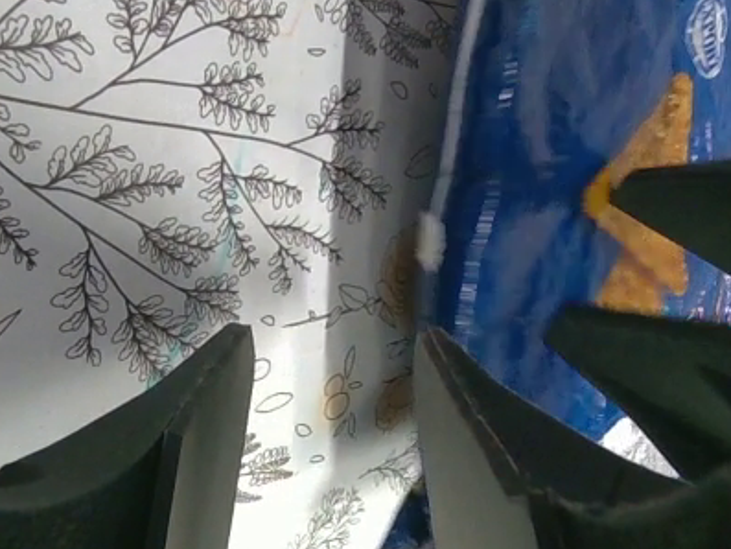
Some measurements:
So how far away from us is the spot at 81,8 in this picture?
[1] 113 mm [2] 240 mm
1
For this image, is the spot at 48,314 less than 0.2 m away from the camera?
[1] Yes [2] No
1
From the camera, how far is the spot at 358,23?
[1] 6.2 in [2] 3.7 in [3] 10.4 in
1
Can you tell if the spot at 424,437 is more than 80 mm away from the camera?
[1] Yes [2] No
1
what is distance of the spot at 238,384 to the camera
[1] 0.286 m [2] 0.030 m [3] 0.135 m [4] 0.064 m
3
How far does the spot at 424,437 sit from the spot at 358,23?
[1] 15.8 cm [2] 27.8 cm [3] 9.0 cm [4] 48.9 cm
3
